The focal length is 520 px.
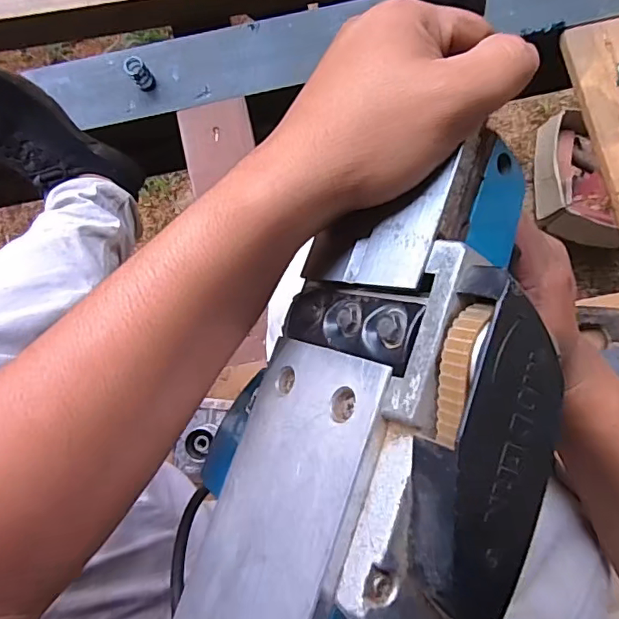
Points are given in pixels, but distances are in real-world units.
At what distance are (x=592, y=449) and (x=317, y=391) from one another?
0.20m

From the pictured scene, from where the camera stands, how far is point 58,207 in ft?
1.94

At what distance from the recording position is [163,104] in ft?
2.13

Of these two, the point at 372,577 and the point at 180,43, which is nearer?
the point at 372,577

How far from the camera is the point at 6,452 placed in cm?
19.4

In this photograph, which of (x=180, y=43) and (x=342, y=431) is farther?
(x=180, y=43)

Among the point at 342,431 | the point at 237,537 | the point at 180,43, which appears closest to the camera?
the point at 342,431

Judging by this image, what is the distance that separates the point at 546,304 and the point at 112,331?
0.21 m

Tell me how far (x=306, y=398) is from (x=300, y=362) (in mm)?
17

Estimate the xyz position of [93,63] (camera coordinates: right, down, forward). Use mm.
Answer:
(-287, -325, 645)

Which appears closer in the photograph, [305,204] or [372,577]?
[372,577]

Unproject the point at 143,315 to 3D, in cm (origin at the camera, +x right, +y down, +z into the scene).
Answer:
(-6.4, 0.2, 19.7)

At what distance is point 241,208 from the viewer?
0.19 metres

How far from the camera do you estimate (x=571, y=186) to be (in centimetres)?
142.0

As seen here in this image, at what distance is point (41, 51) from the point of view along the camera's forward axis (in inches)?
65.15

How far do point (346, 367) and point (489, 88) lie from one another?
0.12 m

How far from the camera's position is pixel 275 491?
0.21 metres

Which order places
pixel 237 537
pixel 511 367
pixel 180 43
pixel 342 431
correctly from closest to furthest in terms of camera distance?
1. pixel 511 367
2. pixel 342 431
3. pixel 237 537
4. pixel 180 43

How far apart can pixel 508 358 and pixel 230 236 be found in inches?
4.21

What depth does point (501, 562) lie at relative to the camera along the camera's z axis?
0.583 ft

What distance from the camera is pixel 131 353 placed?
0.20 metres

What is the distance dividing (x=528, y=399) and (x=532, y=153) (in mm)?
1619

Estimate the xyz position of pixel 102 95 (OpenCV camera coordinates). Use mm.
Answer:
(-271, -280, 642)
